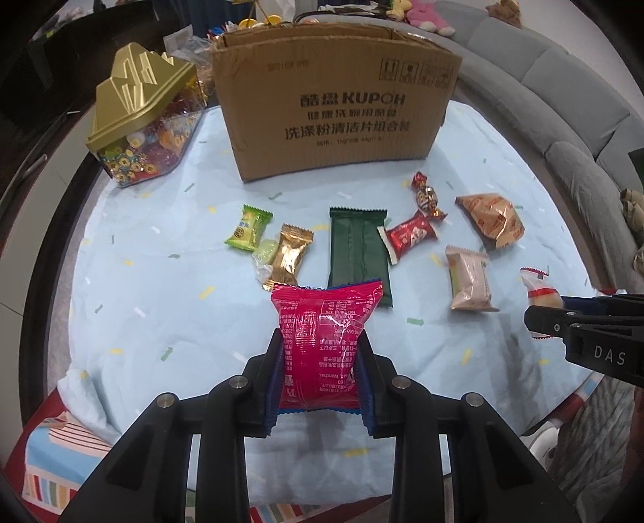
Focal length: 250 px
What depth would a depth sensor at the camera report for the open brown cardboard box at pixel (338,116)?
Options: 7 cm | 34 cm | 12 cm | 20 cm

20 cm

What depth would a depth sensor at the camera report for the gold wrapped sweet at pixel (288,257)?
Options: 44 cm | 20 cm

20 cm

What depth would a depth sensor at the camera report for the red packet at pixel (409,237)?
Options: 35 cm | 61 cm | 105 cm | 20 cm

20 cm

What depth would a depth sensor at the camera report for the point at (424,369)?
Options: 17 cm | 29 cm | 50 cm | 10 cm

17 cm

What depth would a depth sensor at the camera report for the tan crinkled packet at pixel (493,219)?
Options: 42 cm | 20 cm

20 cm

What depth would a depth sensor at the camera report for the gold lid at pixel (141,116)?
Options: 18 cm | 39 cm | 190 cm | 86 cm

18 cm

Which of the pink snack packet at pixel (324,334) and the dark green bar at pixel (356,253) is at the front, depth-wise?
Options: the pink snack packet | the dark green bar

the pink snack packet

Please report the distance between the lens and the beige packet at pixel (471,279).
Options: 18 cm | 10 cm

18 cm

